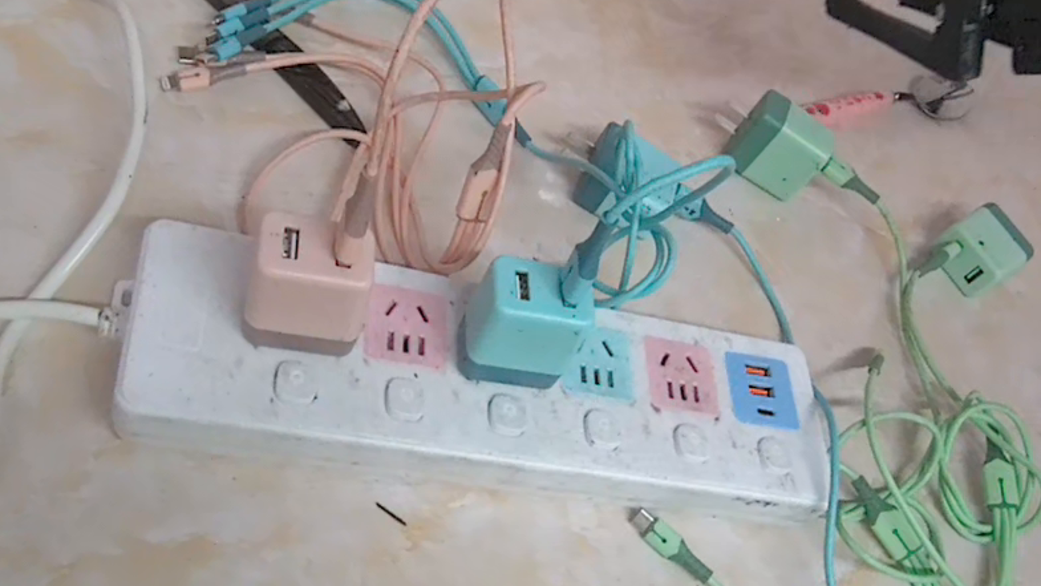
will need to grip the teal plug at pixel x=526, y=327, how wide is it approx. 0.045 m
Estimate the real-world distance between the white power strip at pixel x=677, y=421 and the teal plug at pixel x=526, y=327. approx. 0.096 m
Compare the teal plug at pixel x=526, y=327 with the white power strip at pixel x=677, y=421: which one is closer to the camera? the teal plug
